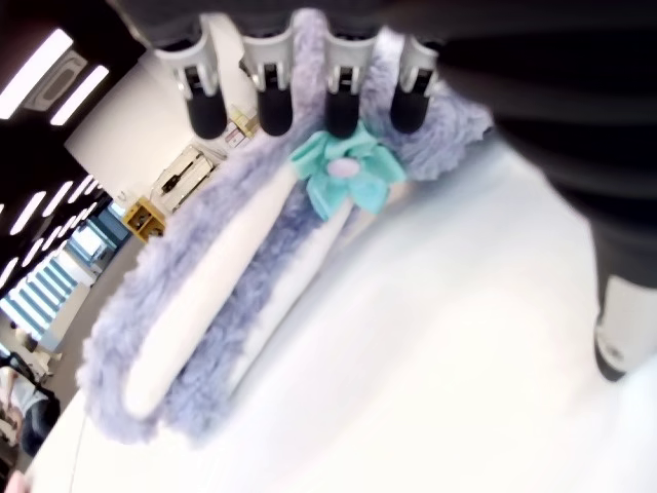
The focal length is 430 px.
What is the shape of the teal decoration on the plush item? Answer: It is shaped like a flower, with several petals around a round center.
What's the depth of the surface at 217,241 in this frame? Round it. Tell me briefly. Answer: Roughly 15 cm.
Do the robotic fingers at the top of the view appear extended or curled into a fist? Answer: They appear extended.
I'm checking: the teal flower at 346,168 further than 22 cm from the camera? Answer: no
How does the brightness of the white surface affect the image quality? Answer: The white surface is very bright and appears overexposed, with little visible detail.
